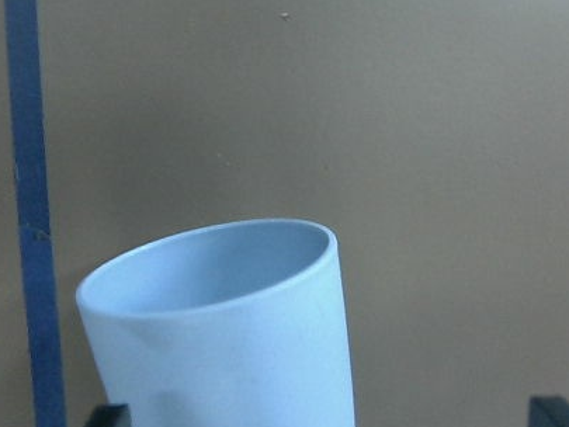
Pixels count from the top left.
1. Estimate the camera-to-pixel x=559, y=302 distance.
290 mm
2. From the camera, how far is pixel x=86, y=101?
216 mm
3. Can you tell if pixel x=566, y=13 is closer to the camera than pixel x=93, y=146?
no
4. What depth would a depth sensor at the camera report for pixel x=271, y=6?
234 mm
